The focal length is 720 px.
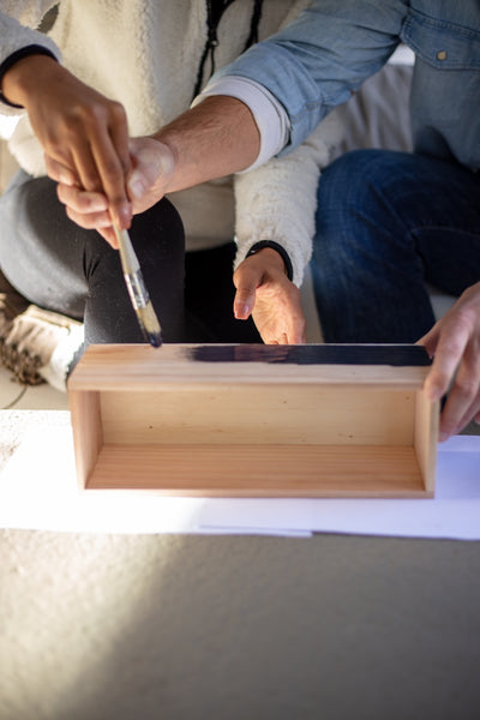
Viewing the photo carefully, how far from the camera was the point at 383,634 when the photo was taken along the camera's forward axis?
59 cm

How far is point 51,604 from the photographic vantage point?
0.63 meters

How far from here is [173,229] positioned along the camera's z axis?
43.5 inches

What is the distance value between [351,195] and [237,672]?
3.22 ft

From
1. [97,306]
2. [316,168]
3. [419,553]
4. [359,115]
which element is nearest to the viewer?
[419,553]

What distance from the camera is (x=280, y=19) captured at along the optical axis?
4.18ft

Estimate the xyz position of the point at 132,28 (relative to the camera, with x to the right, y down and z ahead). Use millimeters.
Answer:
(-170, -525, 1138)

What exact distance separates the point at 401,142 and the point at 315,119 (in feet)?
1.65

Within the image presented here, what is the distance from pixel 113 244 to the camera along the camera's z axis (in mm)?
831

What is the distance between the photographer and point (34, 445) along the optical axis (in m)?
0.88

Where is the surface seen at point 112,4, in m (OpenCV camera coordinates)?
(-0.20, -0.57, 1.14)

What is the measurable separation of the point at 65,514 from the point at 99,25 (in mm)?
813

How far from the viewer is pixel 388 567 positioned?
0.67 metres

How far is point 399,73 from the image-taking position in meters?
1.67

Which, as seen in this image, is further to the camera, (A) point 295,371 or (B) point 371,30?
(B) point 371,30

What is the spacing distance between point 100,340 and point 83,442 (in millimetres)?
342

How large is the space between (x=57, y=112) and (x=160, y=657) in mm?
516

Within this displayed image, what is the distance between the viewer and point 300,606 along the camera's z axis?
62 cm

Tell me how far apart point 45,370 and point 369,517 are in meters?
0.80

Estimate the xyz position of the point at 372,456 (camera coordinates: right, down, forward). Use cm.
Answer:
(15, 11, 82)

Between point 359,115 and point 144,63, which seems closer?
point 144,63

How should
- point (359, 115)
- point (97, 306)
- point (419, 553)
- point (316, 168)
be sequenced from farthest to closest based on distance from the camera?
point (359, 115) → point (316, 168) → point (97, 306) → point (419, 553)

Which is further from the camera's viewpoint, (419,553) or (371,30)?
(371,30)
